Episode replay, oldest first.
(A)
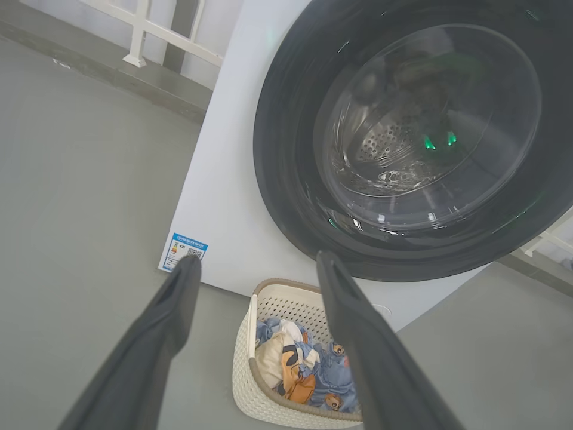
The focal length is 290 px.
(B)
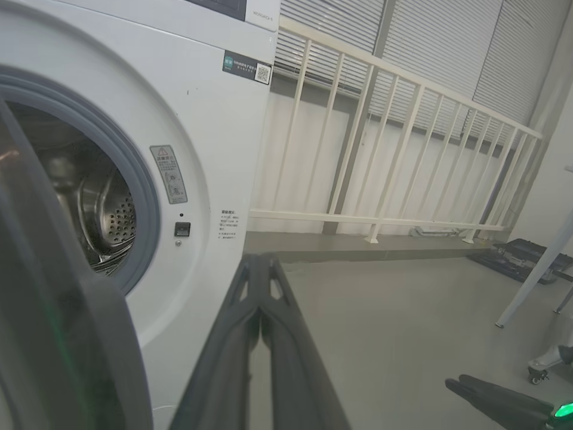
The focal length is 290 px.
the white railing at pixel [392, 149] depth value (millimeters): 1514
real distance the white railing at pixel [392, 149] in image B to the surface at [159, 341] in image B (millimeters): 1405
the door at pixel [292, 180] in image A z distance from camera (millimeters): 419
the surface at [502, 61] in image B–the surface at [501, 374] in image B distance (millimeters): 1695
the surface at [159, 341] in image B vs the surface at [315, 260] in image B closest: surface at [159, 341] in image B
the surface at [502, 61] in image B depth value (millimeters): 1721
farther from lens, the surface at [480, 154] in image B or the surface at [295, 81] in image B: surface at [480, 154] in image B
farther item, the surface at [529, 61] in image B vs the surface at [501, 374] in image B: surface at [529, 61] in image B
